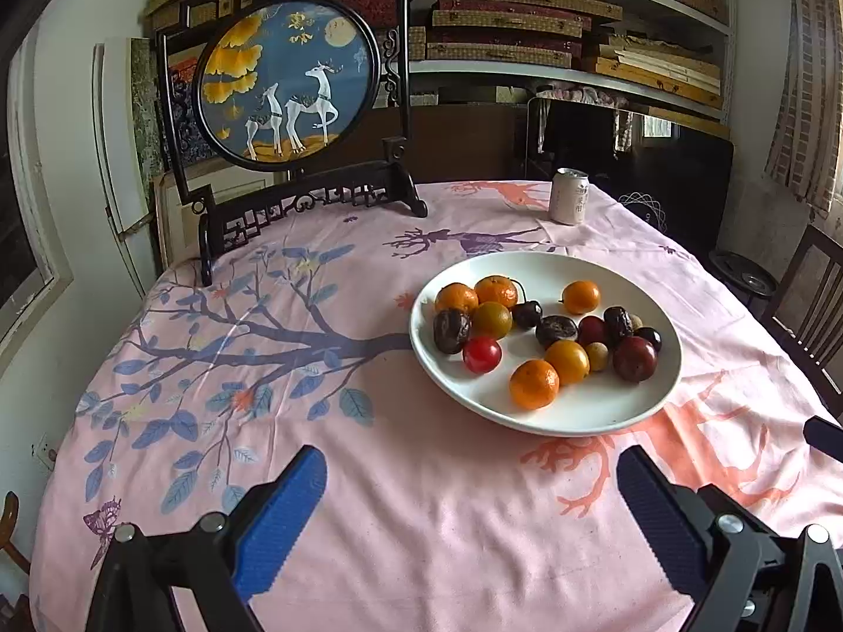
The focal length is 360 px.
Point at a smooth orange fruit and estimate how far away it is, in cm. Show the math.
Position in the image: (533, 383)
Opposite edges: (511, 396), (557, 373)
Size in the image = √((557 - 511)² + (396 - 373)²) = 51 px
Actual size ≈ 3.9 cm
Distance = focal length · actual size / size in the image = 360 · 3.9 / 51 = 27.5 cm
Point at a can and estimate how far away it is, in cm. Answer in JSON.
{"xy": [569, 185], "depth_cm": 53.9}
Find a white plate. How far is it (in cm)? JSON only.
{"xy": [602, 402], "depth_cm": 28.5}
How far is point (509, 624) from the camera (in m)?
0.161
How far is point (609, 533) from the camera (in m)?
0.206
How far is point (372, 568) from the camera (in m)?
0.186
